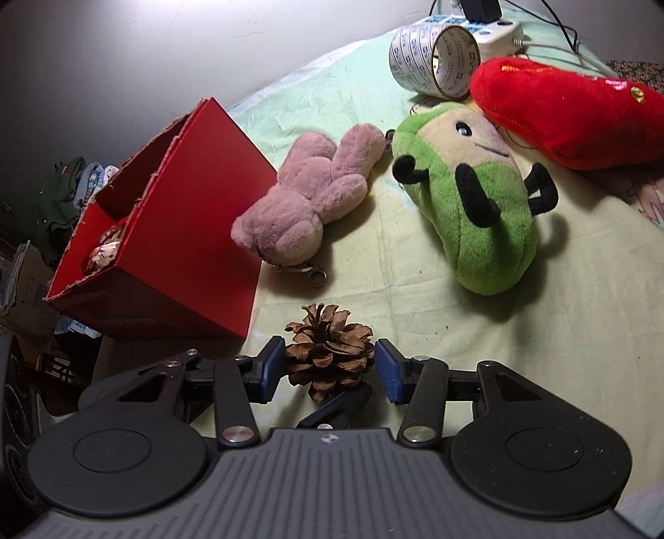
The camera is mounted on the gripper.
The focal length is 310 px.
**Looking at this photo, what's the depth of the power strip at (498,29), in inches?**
The camera is 9.4 inches from the power strip at (498,29).

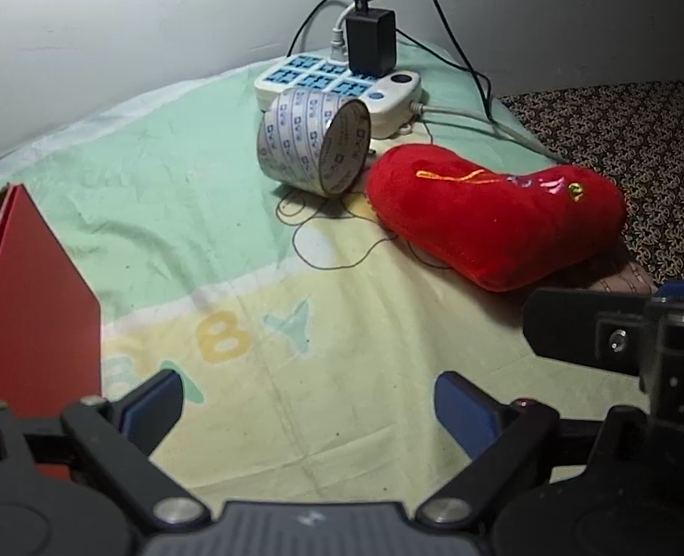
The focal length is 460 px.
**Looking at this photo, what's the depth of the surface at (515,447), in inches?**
The camera is 3.1 inches from the surface at (515,447).

